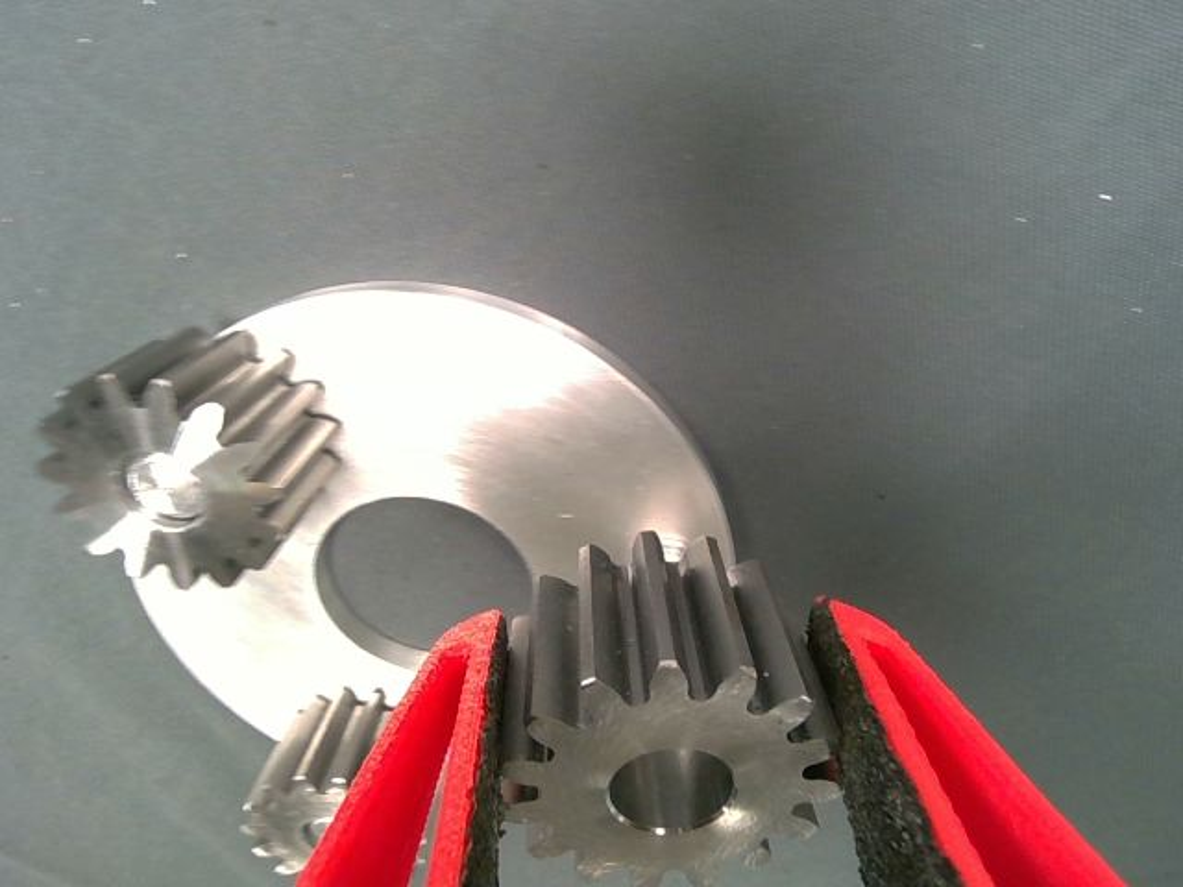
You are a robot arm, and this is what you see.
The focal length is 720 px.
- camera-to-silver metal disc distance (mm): 140
